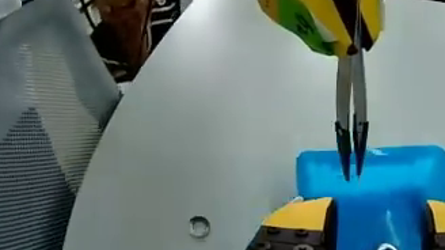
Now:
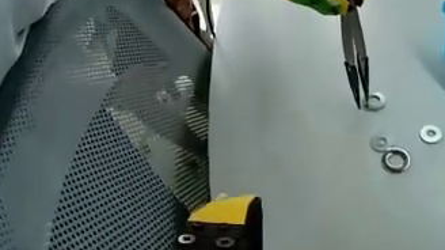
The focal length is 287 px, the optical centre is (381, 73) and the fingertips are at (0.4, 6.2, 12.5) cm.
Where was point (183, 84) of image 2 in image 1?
[86, 129]
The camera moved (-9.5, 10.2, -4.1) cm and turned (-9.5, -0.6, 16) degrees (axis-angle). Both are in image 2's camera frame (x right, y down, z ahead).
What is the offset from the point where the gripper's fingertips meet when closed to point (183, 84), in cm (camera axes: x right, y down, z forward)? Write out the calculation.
Same point in image 1: (86, 129)
Lens distortion: too large to triangulate
Estimated depth ≈ 23.5 cm
Right of the camera ≈ -19.5 cm
Down from the camera ≈ 1.2 cm
Offset = (right, down, depth) - fingertips = (-19.5, 1.2, 23.5) - (0.4, 6.2, 12.5) = (-19.9, -5.0, 11.0) cm
Is that point where the fingertips would close? no
